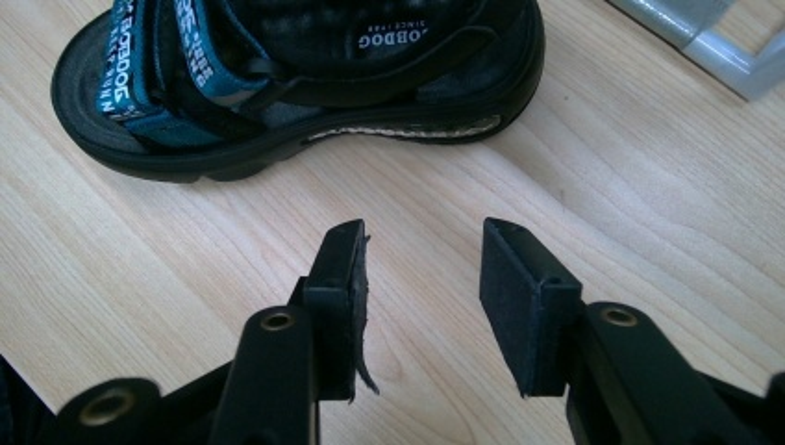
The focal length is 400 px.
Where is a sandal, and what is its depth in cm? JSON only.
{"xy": [221, 82], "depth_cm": 10.3}
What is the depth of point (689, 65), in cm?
17.1
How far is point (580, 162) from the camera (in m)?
0.17
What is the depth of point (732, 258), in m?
0.16
